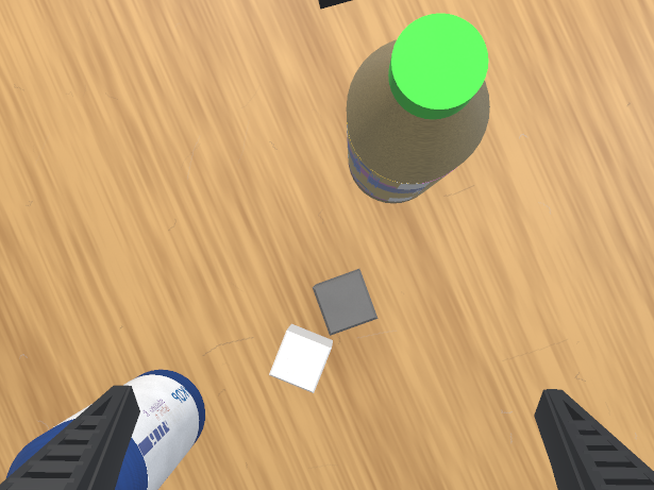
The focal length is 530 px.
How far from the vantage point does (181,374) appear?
0.351 meters

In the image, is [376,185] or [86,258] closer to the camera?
[376,185]

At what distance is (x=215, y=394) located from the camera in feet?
1.150

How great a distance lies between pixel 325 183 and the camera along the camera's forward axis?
34.8 centimetres

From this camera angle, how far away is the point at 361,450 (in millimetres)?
346

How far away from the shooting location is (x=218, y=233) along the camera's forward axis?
1.151ft

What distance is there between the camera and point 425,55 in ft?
0.545

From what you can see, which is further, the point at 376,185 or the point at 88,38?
the point at 88,38

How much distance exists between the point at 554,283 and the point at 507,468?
12.2cm

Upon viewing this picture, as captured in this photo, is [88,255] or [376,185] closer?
[376,185]

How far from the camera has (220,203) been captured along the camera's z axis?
0.351 m

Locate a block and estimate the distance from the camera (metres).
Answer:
[301,358], 0.319 metres

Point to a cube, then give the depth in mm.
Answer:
(345,302), 316 mm

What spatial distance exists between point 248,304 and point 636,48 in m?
0.298

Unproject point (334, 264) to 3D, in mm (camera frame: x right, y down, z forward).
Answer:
(5, 12, 347)

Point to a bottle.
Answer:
(425, 88)

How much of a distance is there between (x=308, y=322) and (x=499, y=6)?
23.8 cm

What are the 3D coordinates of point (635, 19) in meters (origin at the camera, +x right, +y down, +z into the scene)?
(0.196, -0.143, 0.339)

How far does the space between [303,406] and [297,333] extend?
57 mm

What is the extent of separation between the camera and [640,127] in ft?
1.112
